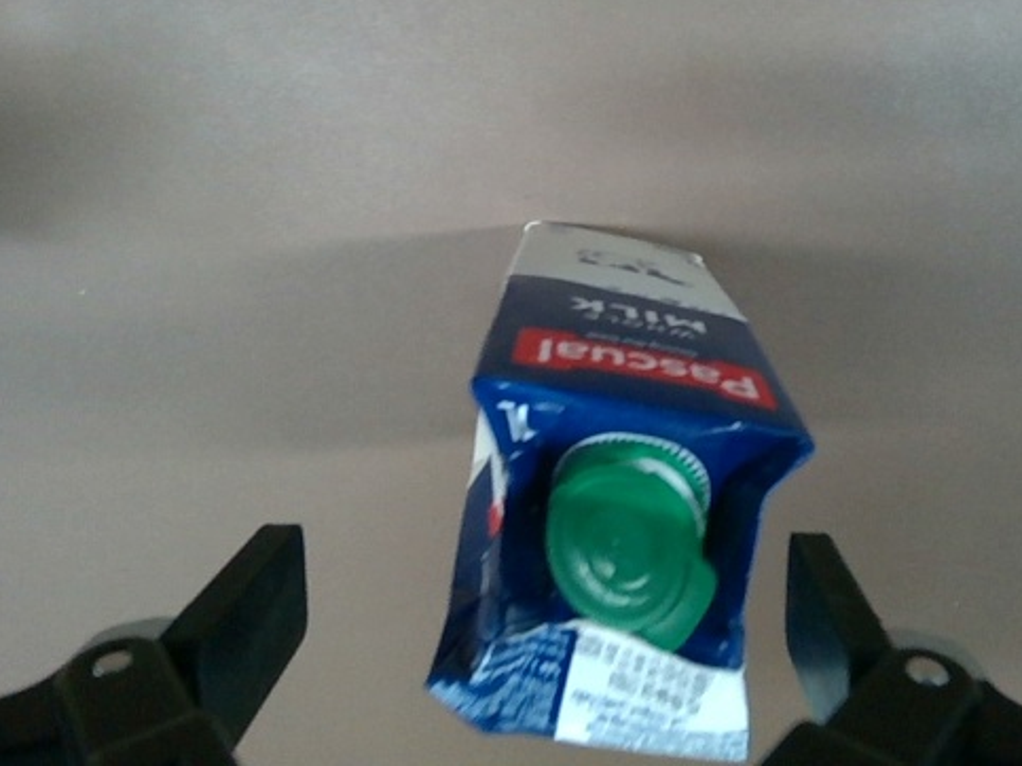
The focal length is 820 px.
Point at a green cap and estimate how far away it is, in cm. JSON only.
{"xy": [631, 570], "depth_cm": 15.1}
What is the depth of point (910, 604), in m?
0.389
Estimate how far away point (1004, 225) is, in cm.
35.0
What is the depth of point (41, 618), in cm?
37.9
